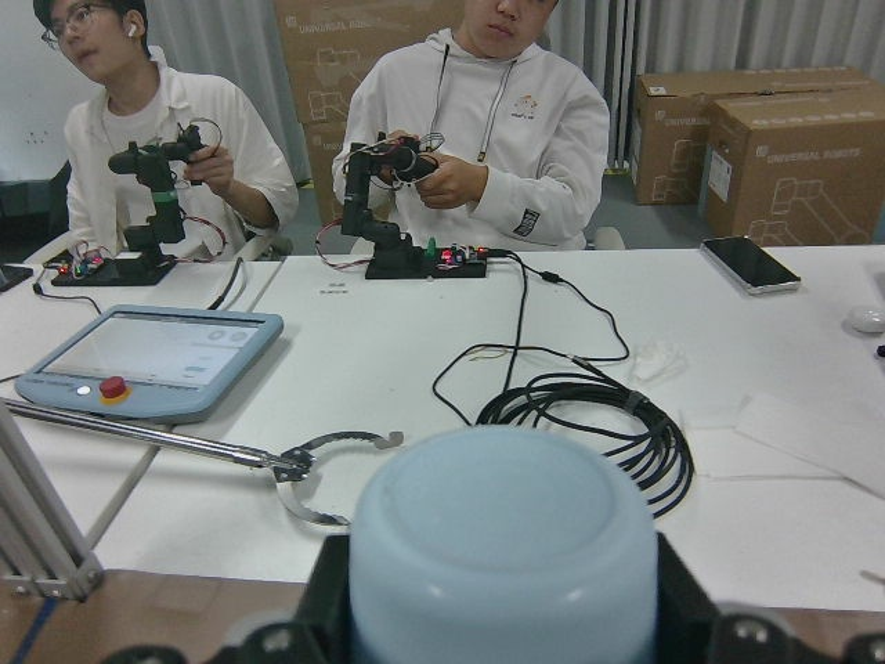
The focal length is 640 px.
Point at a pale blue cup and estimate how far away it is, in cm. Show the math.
Position in the image: (505, 542)
Edge pixels: (351, 545), (656, 545)
Size in the image = 656 - 351 = 305 px
Real size ≈ 5.6 cm
Depth = focal length × real size / size in the image = 640 × 5.6 / 305 = 11.8 cm
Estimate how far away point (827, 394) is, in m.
0.74
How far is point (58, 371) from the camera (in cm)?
85.0
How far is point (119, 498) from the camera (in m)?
0.69
